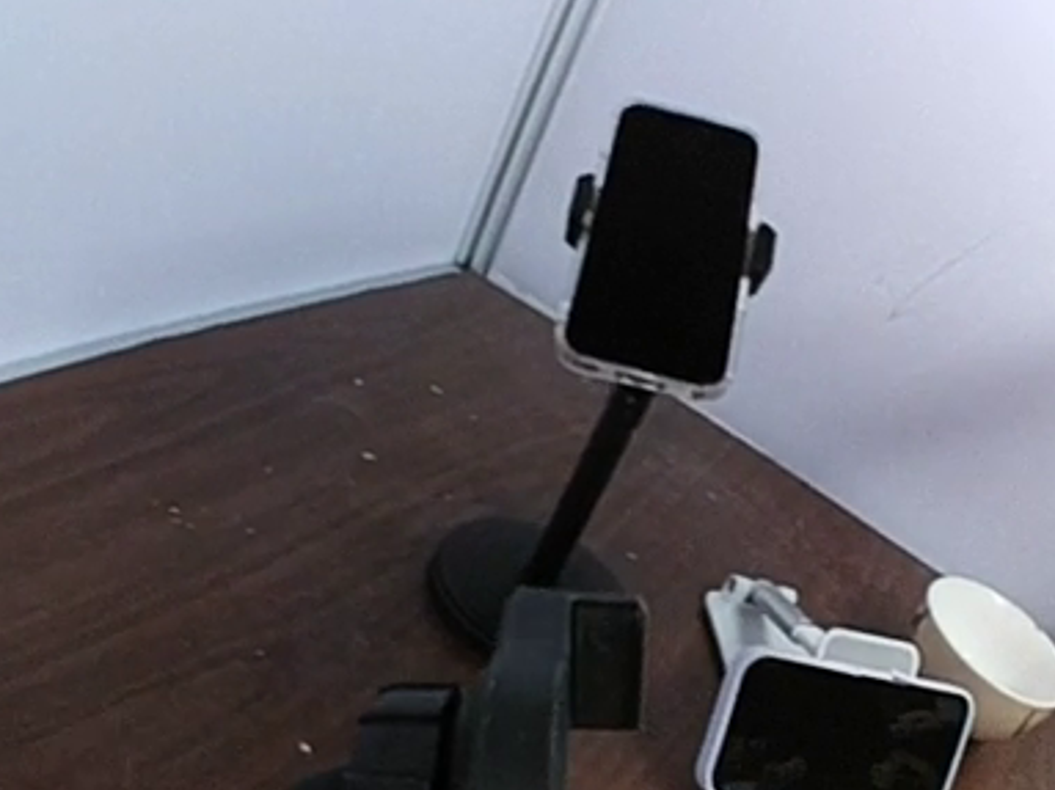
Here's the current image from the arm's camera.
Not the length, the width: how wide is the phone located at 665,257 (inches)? Approximately 2.7 inches.
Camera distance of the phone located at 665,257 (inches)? Approximately 15.3 inches.
